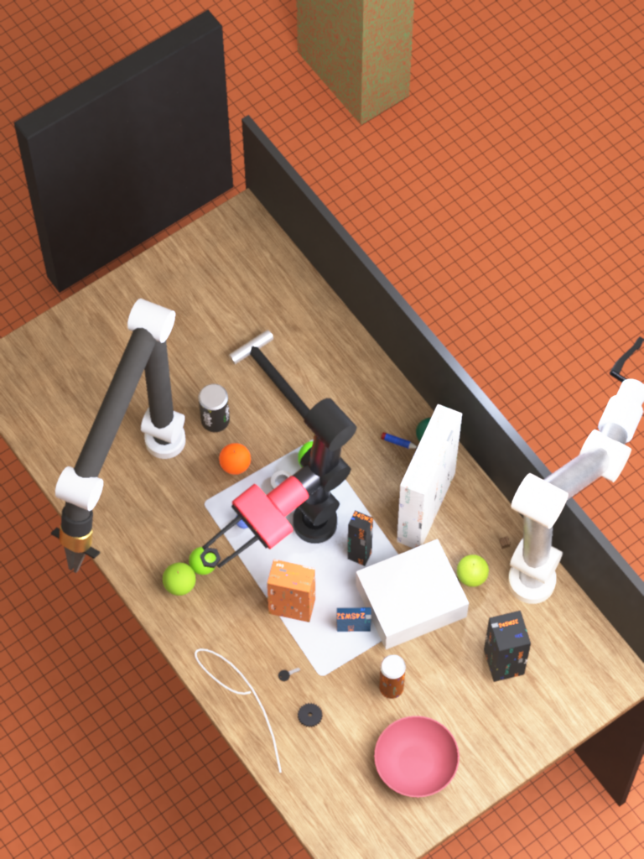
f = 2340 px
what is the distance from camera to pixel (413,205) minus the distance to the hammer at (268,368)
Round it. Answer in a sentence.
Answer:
Behind the hammer at (268,368), at a greater camera distance, sits pixel (413,205), by 1.2 m.
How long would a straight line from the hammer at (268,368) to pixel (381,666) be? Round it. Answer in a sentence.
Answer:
The distance from the hammer at (268,368) to pixel (381,666) is 0.8 m.
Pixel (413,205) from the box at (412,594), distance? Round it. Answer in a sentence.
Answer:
In the real scene, pixel (413,205) and the box at (412,594) are separated by 1.8 m, point to point.
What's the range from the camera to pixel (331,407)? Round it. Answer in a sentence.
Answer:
Pixel (331,407) has a depth from the camera of 4.8 m.
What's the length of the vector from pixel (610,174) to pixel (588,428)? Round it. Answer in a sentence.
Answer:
Between pixel (610,174) and pixel (588,428), the distance is 0.8 m.
